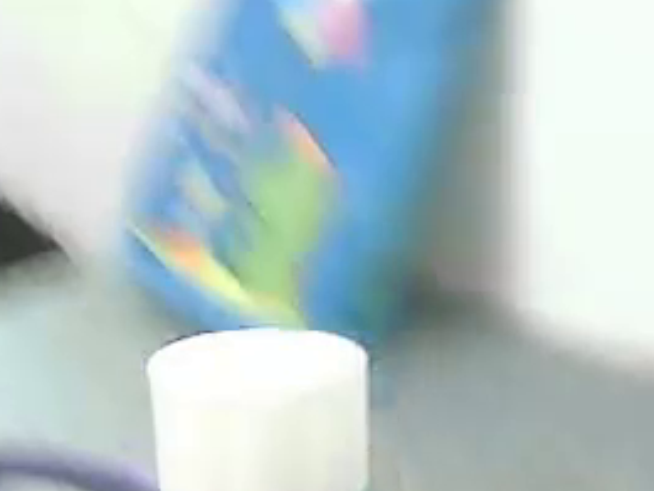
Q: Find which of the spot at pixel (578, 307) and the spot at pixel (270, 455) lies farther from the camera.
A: spot at pixel (578, 307)
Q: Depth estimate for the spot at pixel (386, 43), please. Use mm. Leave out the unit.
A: 632
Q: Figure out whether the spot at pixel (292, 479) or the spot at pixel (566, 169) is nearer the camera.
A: spot at pixel (292, 479)
